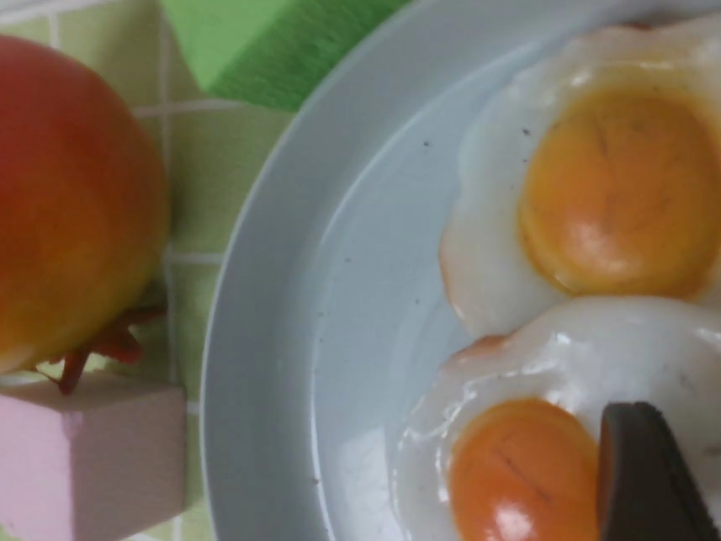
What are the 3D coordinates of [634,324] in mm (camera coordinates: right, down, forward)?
(43, 8, 115)

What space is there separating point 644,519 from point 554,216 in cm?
6.7

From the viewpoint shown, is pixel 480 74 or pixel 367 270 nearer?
pixel 480 74

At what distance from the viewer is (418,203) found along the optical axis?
6.42 inches

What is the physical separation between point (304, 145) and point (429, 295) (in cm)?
4.1

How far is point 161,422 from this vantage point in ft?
0.677

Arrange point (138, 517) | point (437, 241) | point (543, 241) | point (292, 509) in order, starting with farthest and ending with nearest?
point (138, 517) > point (292, 509) > point (437, 241) > point (543, 241)

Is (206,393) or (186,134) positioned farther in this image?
(186,134)

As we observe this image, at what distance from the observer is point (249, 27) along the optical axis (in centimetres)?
15.0

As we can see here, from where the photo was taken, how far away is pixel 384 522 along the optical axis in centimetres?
17.2

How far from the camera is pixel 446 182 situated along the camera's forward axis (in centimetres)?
15.8

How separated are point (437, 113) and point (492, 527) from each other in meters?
0.082

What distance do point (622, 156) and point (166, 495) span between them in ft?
0.488

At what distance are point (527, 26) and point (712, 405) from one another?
77 millimetres

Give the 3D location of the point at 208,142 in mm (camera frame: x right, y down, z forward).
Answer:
(-40, -34, 207)

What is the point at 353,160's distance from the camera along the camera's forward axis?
16.7 cm

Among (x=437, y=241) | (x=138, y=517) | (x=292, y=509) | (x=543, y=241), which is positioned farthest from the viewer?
(x=138, y=517)

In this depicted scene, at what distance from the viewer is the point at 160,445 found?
0.206m

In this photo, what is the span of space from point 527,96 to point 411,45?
0.025m

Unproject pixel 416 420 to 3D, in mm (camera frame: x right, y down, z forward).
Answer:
(11, 28, 142)

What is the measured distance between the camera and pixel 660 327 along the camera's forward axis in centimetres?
11.2

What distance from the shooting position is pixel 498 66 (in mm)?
147
